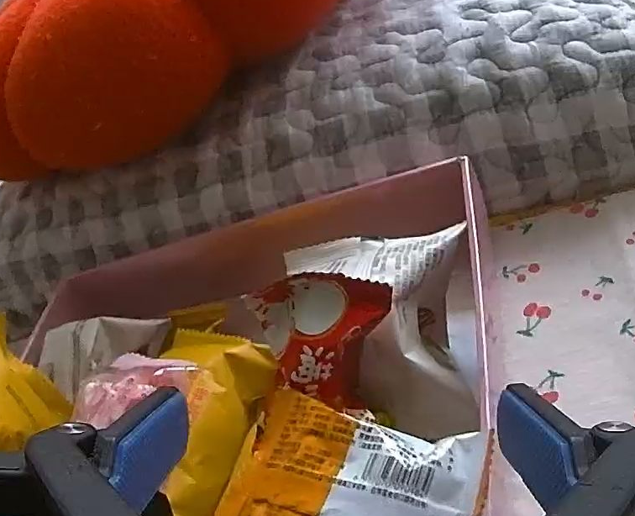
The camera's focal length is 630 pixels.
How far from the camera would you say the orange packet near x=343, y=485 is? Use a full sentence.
The depth at the orange packet near x=343, y=485 is 6.6 inches.
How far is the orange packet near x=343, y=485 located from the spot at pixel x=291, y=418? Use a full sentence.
The orange packet near x=343, y=485 and the spot at pixel x=291, y=418 sit about 1.3 inches from each other.
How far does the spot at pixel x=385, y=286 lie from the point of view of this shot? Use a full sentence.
The spot at pixel x=385, y=286 lies at roughly 8.0 inches from the camera.
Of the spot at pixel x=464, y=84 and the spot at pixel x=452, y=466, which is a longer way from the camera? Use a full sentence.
Looking at the spot at pixel x=464, y=84 and the spot at pixel x=452, y=466, the one further back is the spot at pixel x=464, y=84.
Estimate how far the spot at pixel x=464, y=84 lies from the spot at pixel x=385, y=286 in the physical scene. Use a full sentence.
The 3D distance between the spot at pixel x=385, y=286 and the spot at pixel x=464, y=84 comes to 5.7 inches.
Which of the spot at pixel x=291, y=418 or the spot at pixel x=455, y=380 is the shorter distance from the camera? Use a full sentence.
When the spot at pixel x=291, y=418 and the spot at pixel x=455, y=380 are compared by distance to the camera, the closer is the spot at pixel x=291, y=418.
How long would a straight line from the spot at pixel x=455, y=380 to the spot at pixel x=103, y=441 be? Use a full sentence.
Measured in 3D, the distance from the spot at pixel x=455, y=380 to the spot at pixel x=103, y=441 is 6.3 inches.
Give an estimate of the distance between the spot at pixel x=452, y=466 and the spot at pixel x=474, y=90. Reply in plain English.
Straight-line distance, the spot at pixel x=452, y=466 to the spot at pixel x=474, y=90: 7.8 inches.
